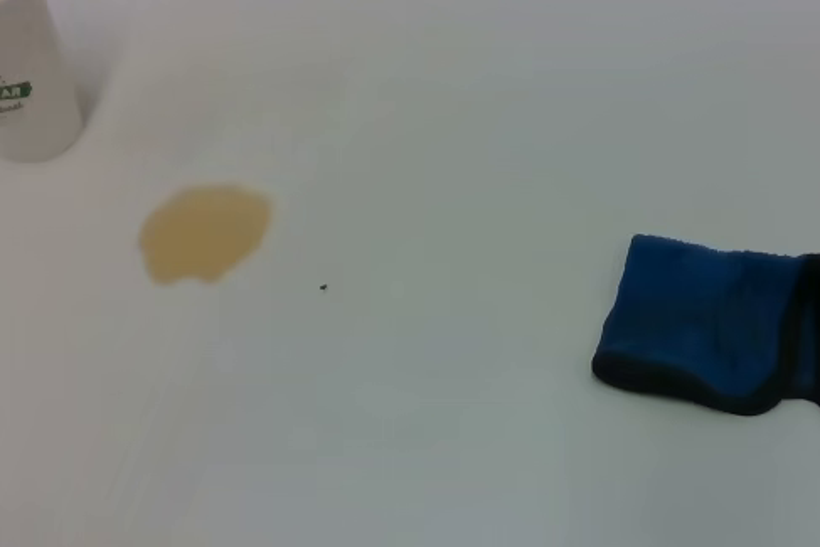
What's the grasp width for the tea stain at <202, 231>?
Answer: 74 mm
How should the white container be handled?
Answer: Grip it gently around its sides and keep it upright in case there is something inside.
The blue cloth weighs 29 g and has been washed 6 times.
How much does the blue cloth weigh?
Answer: 29 g
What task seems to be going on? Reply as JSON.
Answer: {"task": "wiping a spill off a white surface with a cloth"}
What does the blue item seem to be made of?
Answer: It looks like a soft, fuzzy fabric such as microfiber.
